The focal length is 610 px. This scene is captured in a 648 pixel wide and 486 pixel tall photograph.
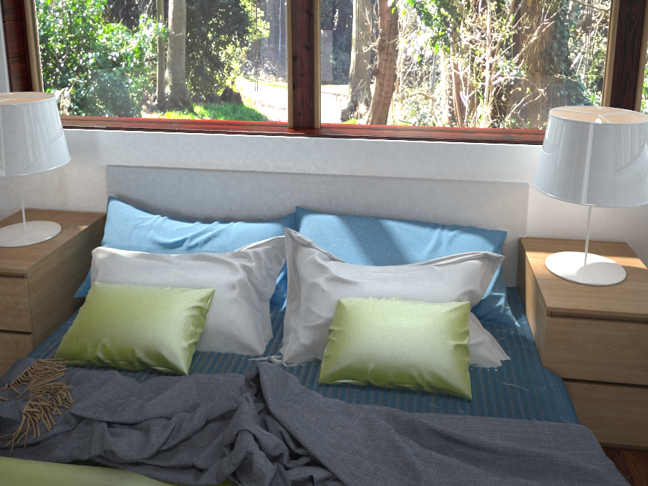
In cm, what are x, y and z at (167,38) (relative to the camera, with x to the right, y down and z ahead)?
(-72, -93, 269)

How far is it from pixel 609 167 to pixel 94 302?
180 cm

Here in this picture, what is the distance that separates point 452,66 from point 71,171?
1819mm

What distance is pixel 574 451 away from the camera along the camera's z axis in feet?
5.37

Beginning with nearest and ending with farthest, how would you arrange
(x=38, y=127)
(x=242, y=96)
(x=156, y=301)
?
1. (x=156, y=301)
2. (x=38, y=127)
3. (x=242, y=96)

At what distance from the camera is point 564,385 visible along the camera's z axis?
7.00ft

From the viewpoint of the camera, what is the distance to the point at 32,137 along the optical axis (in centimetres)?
237

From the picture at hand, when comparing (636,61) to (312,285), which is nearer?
(312,285)

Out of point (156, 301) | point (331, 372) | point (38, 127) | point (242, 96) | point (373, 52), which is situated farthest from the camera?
point (242, 96)

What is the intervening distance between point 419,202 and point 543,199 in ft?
1.69

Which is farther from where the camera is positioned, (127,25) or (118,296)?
(127,25)

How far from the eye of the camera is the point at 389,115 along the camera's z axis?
8.76 ft

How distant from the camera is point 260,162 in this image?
2.70 meters

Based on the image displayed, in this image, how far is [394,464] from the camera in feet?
5.08

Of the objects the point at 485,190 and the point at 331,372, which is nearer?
the point at 331,372

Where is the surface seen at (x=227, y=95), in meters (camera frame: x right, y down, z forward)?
(-0.45, -0.67, 2.75)

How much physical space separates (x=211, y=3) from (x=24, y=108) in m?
0.89

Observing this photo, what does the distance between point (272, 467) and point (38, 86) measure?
223 centimetres

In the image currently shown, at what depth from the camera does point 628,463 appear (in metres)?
2.18

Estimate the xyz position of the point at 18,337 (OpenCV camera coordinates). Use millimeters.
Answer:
(-1160, 350, 2455)

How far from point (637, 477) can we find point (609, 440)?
129 mm

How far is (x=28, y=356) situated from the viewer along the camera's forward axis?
228 cm

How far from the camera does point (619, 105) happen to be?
2.49m
